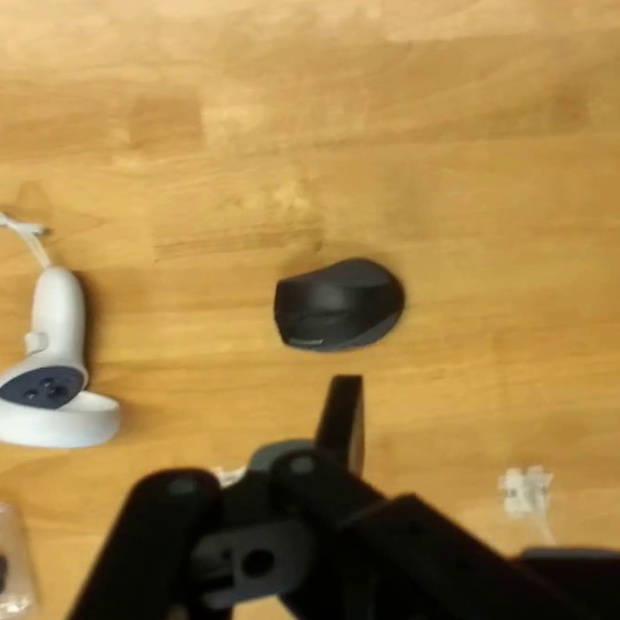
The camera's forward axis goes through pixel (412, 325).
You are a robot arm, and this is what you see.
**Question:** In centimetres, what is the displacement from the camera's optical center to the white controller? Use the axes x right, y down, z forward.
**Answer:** (-26.5, 6.5, 46.5)

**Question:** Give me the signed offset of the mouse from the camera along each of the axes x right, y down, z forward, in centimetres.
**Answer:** (-5.6, -1.8, 51.2)

